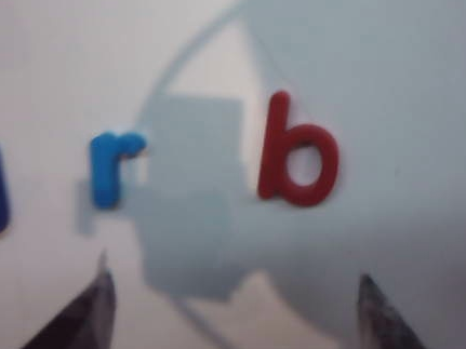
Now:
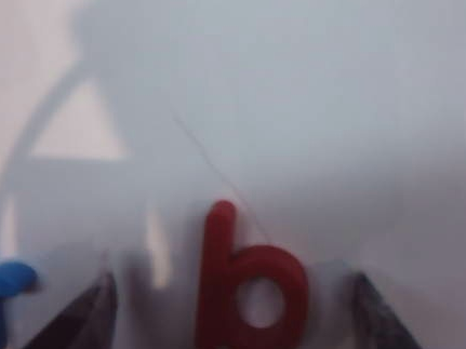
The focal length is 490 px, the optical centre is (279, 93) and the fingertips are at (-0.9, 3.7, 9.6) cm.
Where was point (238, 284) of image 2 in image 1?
[289, 150]
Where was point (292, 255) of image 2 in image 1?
[327, 131]
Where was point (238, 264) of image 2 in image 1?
[289, 134]
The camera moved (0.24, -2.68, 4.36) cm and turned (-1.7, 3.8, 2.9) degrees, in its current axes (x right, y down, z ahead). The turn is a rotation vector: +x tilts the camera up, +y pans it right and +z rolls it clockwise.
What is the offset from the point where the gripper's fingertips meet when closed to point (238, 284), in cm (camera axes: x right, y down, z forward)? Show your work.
Match in image 1: (289, 150)
Lens distortion: small
Without the rotation = (289, 150) rotated by (1.7, -3.8, -2.9) degrees = (259, 136)
Disparity in y = 136 - 284 = -148 px
Pixels from centre = 136 - 93 = 43 px
Depth = (focal length · move down - pixels from centre · move ahead) / disparity = (490 · (-2.68) - 43 · 4.36) / (-148) = (-1313.2 - 187.48) / (-148) = -1500.68 / (-148) = 10.1 cm
Right of the camera = (x - centre x) · depth / focal length = (238 - 279) · 10.1 / 490 = -0.8 cm
Down from the camera = (y - centre y) · depth / focal length = (284 - 93) · 10.1 / 490 = 3.9 cm
Offset = (right, down, depth) - fingertips = (-0.8, 3.9, 10.1) - (-0.9, 3.7, 9.6) = (0.1, 0.2, 0.5) cm
Is that point where the fingertips would close? yes
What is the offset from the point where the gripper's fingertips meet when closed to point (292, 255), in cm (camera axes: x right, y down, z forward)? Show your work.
Match in image 1: (327, 131)
Lens distortion: small
Without the rotation = (327, 131) rotated by (1.7, -3.8, -2.9) degrees = (296, 115)
Disparity in y = 115 - 255 = -140 px
Pixels from centre = 115 - 93 = 22 px
Depth = (focal length · move down - pixels from centre · move ahead) / disparity = (490 · (-2.68) - 22 · 4.36) / (-140) = (-1313.2 - 95.92) / (-140) = -1409.12 / (-140) = 10.1 cm
Right of the camera = (x - centre x) · depth / focal length = (292 - 279) · 10.1 / 490 = 0.3 cm
Down from the camera = (y - centre y) · depth / focal length = (255 - 93) · 10.1 / 490 = 3.3 cm
Offset = (right, down, depth) - fingertips = (0.3, 3.3, 10.1) - (-0.9, 3.7, 9.6) = (1.2, -0.4, 0.5) cm
Is that point where the fingertips would close? maybe
